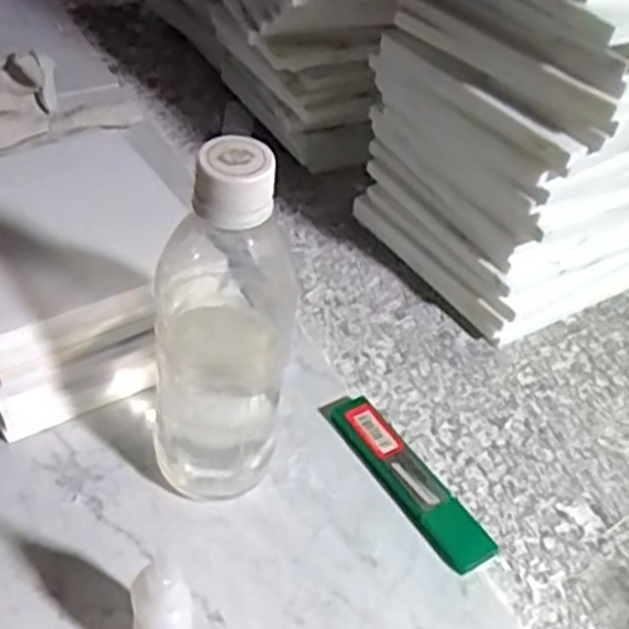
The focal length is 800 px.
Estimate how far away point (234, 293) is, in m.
0.35
